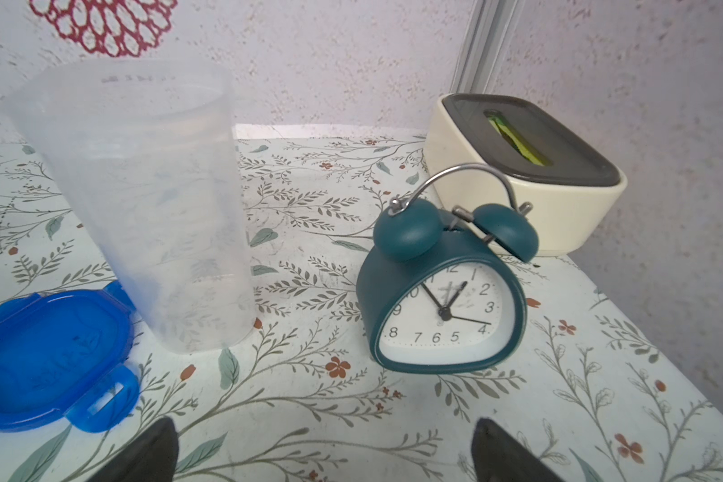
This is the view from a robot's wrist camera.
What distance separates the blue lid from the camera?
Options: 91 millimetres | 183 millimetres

183 millimetres

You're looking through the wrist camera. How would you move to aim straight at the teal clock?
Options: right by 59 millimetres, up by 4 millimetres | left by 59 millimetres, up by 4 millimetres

right by 59 millimetres, up by 4 millimetres

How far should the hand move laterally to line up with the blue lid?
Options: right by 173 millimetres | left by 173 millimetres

left by 173 millimetres

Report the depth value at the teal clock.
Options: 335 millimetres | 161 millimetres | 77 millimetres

161 millimetres

